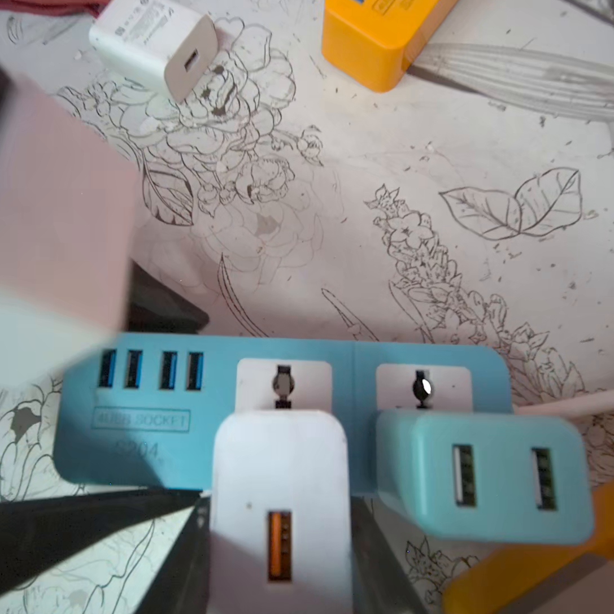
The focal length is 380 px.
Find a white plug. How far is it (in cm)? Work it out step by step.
Position in the image: (279, 504)
Edges: (210, 527), (349, 527)
Apparent size = 349 - 210 = 139 px
Real size ≈ 2.7 cm
Distance from the camera = focal length × real size / apparent size = 380 × 2.7 / 139 = 7.4 cm
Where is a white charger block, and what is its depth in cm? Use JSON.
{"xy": [155, 40], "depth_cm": 21.3}
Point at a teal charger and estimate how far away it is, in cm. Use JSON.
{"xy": [482, 476], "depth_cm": 8.0}
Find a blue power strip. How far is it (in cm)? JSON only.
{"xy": [151, 396], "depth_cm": 11.3}
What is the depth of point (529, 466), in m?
0.080
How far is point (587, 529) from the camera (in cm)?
7.8
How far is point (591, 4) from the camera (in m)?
0.212
